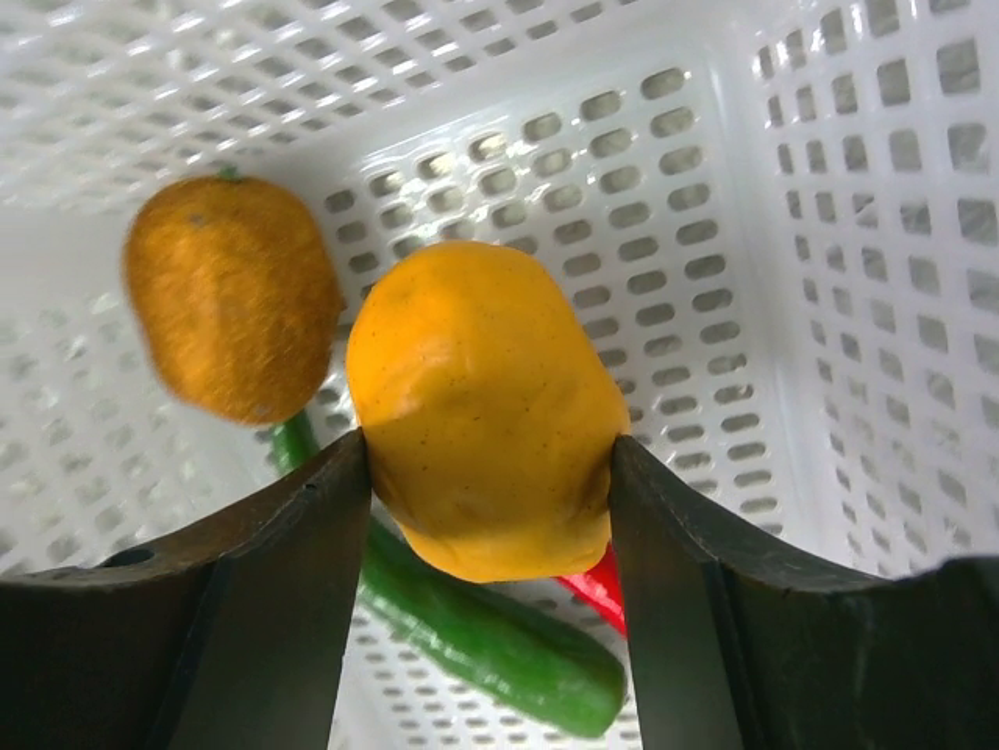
Compute the lateral displacement of the white basket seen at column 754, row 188 from the center of the fingertips. I need it in meters. No need to be exact. Answer in JSON. Use signs: + is right.
Answer: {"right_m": 0.07}
What's nearer the fingertips, the yellow fruit seen at column 494, row 413 or the yellow-brown fruit seen at column 230, row 277? Answer in JSON.
Answer: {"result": "yellow fruit"}
Along the gripper's forward direction, how far do the fingertips have left to the white basket? I need it in meters. No need to be exact. Answer in JSON.
Answer: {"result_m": 0.05}
